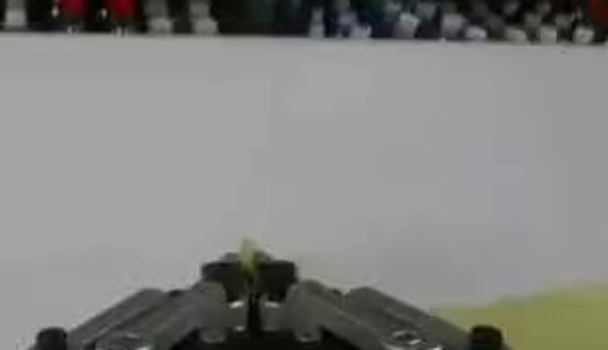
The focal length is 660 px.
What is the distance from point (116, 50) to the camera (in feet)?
1.410

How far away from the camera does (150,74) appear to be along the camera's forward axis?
0.416 meters

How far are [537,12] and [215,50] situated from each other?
102.9cm

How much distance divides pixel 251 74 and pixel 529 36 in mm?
935

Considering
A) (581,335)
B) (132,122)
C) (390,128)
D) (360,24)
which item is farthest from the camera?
(360,24)

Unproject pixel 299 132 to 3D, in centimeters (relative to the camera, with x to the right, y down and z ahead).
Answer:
(-0.4, -2.6, 40.0)

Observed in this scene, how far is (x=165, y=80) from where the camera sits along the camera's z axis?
414 mm

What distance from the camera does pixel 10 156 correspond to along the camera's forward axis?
0.320 m

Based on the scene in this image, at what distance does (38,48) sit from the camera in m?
0.411

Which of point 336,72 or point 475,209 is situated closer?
point 475,209

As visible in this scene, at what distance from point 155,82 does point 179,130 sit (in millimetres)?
53

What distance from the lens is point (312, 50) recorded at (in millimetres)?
490

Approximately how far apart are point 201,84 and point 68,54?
92 millimetres

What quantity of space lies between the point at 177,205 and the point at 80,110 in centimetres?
9.7

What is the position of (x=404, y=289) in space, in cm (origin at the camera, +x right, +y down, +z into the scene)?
(4.4, 5.1, 31.4)

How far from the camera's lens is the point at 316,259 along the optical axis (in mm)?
316

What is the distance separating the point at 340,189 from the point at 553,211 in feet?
0.393

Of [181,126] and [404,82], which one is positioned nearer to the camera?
[181,126]

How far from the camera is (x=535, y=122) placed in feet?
1.543

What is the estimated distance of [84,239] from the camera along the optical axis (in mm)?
287

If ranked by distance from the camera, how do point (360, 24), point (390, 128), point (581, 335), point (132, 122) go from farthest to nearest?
1. point (360, 24)
2. point (390, 128)
3. point (132, 122)
4. point (581, 335)

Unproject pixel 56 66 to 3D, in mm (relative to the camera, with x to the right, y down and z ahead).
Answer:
(-158, -69, 398)

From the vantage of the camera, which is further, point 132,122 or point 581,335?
point 132,122
